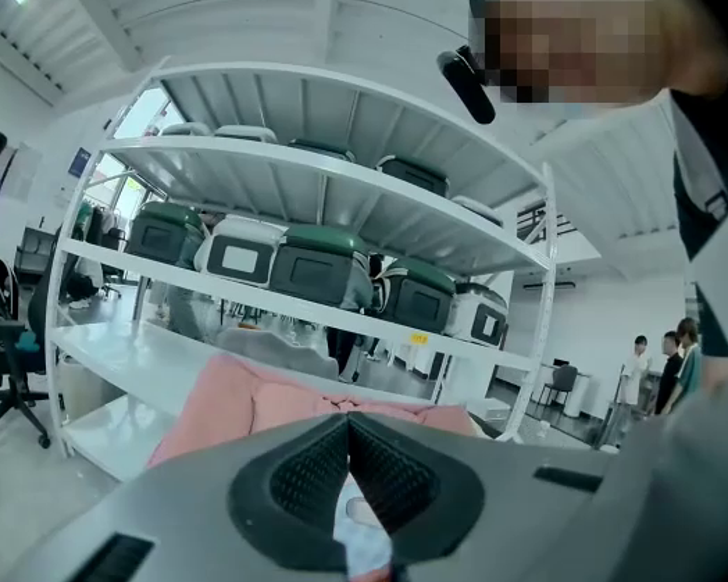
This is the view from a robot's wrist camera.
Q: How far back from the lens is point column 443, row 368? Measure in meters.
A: It's roughly 1.243 meters from the lens.
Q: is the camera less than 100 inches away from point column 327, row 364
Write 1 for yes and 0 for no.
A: 1
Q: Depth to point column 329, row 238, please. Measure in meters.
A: Point column 329, row 238 sits about 0.615 meters away.
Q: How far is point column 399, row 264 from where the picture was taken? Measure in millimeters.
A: It's about 724 millimeters away.
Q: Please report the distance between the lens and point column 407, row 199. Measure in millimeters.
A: It's about 605 millimeters away.
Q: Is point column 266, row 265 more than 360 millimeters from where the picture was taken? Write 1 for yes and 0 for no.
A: 1
